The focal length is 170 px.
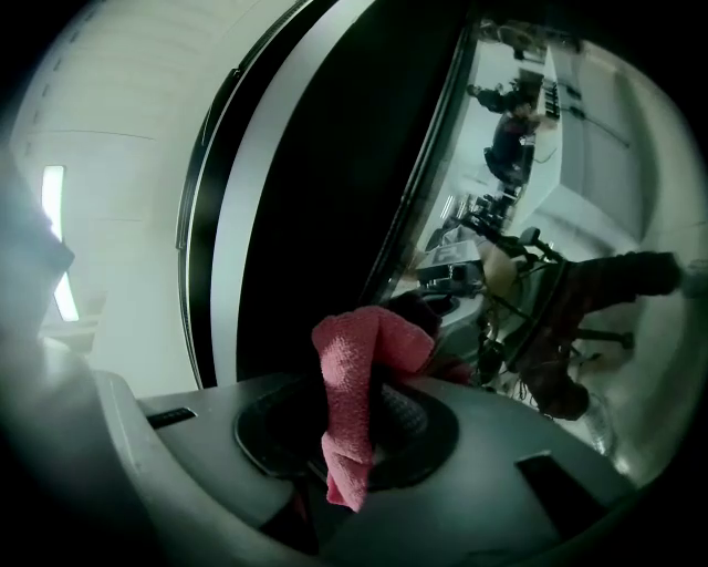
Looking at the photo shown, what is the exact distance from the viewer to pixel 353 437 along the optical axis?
0.06m

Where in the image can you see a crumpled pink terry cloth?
[352,372]
